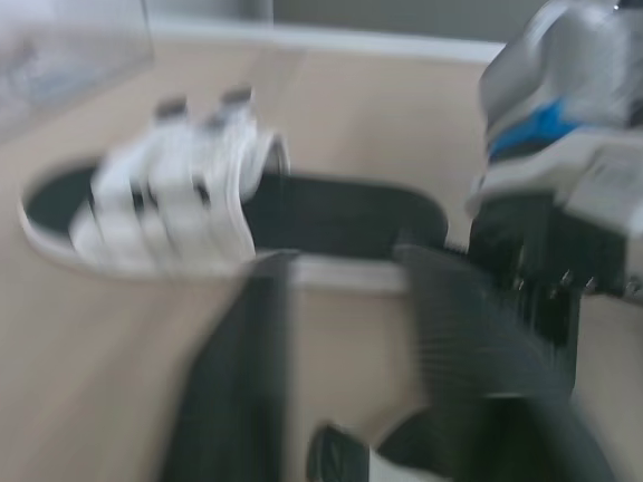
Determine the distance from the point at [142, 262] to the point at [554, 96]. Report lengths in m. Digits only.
0.225

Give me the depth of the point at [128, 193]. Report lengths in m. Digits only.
0.232

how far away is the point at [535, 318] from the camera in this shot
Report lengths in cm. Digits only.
18.6

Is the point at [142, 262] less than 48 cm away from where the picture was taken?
yes

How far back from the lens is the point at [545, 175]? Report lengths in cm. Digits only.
17.0

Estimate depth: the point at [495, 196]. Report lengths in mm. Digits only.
200

